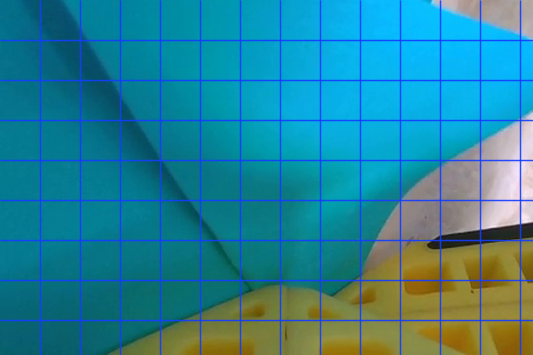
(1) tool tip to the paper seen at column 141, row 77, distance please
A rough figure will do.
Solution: Close to 57 mm.
